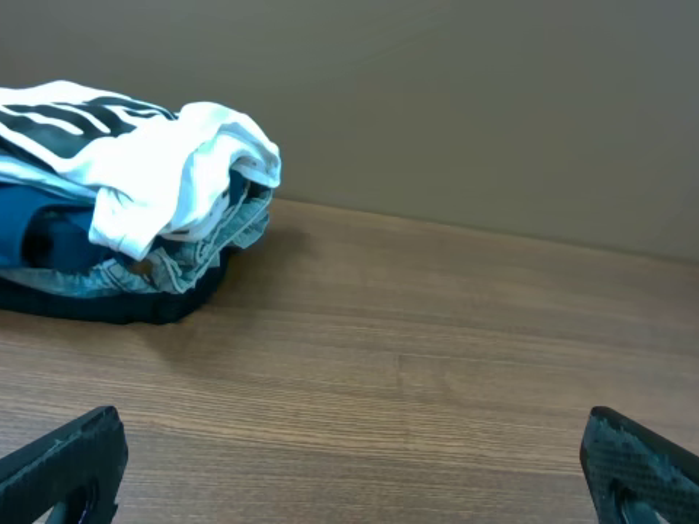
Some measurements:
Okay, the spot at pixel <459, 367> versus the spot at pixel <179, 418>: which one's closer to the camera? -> The spot at pixel <179, 418>
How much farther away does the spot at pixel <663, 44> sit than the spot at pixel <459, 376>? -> 14.0 cm
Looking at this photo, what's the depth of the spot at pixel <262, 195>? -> 45.9 cm
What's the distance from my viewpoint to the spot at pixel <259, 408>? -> 31.6 cm
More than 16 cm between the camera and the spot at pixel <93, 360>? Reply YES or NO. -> YES
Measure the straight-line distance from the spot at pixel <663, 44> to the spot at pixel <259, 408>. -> 57.2 cm
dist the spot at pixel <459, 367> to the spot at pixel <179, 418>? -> 21.7 cm
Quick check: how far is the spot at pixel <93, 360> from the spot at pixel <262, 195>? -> 20.8 cm
